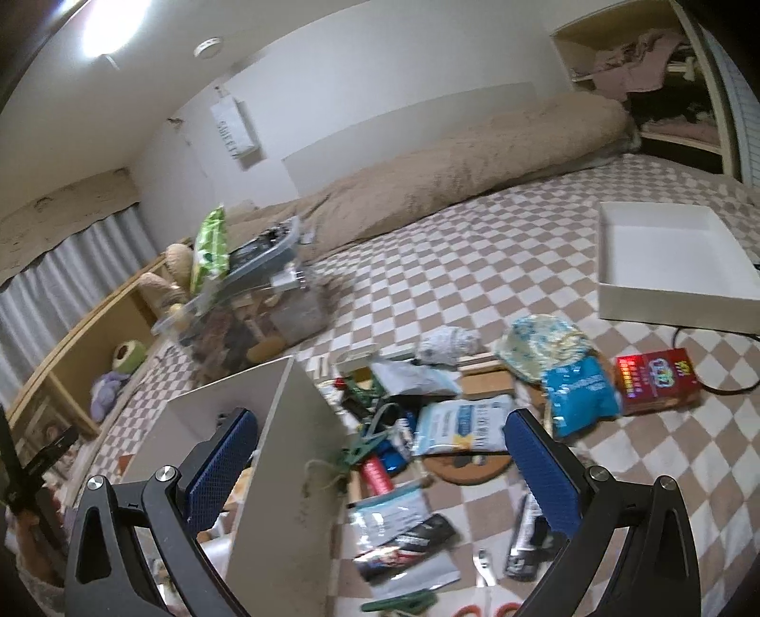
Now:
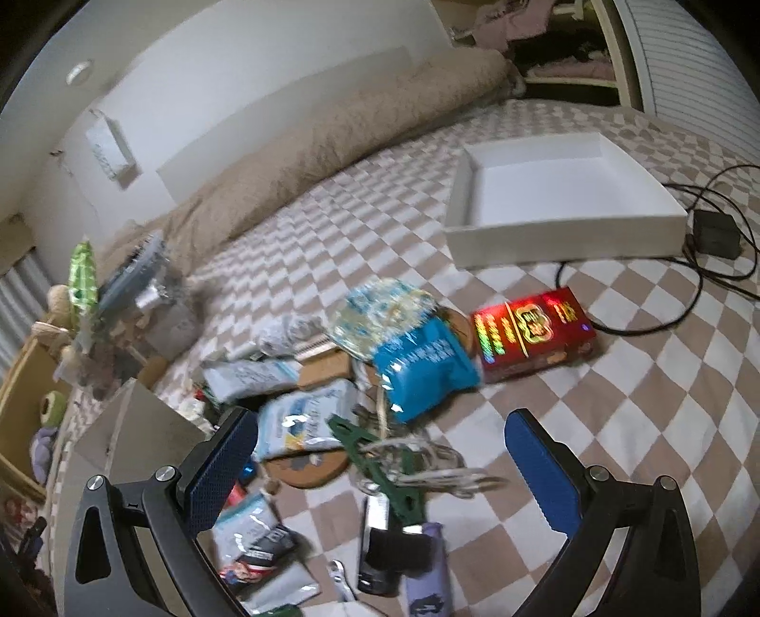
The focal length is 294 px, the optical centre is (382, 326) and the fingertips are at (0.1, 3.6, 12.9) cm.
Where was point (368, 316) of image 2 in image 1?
[529, 344]
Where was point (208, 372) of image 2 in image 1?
[375, 365]
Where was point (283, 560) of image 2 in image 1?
[435, 547]
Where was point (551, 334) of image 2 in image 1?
[672, 383]
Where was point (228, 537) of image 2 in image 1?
[370, 523]
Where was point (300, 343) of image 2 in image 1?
[463, 356]
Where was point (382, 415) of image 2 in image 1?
[548, 429]
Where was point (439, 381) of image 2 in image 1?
[593, 407]
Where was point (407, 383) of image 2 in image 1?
[571, 406]
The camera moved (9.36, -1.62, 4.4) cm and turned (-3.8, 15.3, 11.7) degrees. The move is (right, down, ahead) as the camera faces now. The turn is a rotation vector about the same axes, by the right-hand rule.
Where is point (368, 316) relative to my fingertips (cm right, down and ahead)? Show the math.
Same point in image 1: (529, 344)
Lens distortion: too large to triangulate
Depth ≈ 28.7 cm
Right of the camera = (x − centre x) × depth / focal length = (368 − 382) × 28.7 / 294 = -1.4 cm
Down from the camera = (y − centre y) × depth / focal length = (316 − 326) × 28.7 / 294 = -1.0 cm
From the fingertips = (right, down, depth) − fingertips = (-1.4, -1.0, 28.7) − (0.1, 3.6, 12.9) = (-1.5, -4.6, 15.8) cm
Would the fingertips close on that exact spot? no
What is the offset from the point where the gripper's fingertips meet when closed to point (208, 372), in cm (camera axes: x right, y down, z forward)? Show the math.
Same point in image 1: (375, 365)
Lens distortion: too large to triangulate
Depth ≈ 25.9 cm
Right of the camera ≈ -17.7 cm
Down from the camera ≈ 4.7 cm
From the fingertips = (right, down, depth) − fingertips = (-17.7, 4.7, 25.9) − (0.1, 3.6, 12.9) = (-17.8, 1.1, 13.0) cm
Would the fingertips close on that exact spot? no
